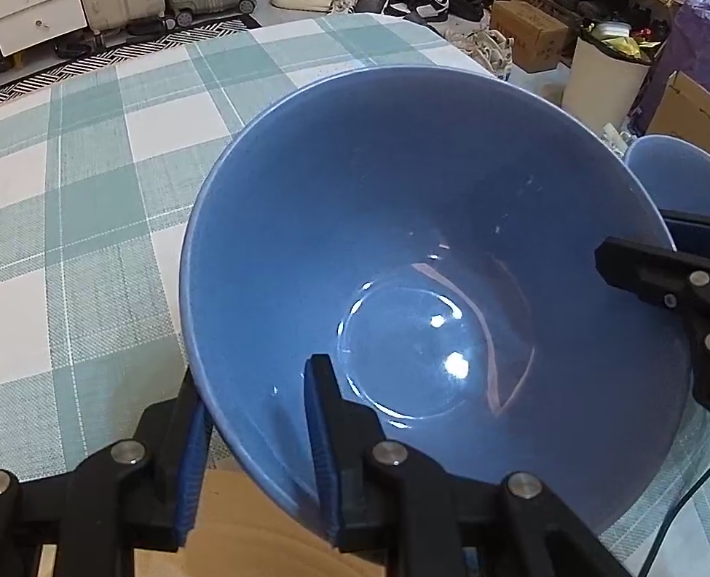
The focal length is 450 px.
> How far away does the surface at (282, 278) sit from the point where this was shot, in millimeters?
Roughly 189 millimeters
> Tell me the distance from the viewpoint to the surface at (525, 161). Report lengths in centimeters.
Roughly 20.9 centimeters
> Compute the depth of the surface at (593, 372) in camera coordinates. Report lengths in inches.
Roughly 7.3 inches
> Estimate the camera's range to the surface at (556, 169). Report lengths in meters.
Roughly 0.203 meters
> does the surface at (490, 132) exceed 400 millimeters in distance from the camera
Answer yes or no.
No
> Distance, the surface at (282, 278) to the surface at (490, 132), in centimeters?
Roughly 12.5 centimeters
